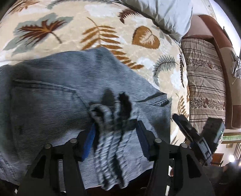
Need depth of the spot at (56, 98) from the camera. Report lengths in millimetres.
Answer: 103
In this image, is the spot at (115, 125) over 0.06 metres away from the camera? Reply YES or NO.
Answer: YES
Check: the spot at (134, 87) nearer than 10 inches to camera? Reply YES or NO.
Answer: YES
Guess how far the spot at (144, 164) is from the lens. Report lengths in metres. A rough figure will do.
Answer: 0.16
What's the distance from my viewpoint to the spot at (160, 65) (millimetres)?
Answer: 275
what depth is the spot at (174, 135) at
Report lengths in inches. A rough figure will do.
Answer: 11
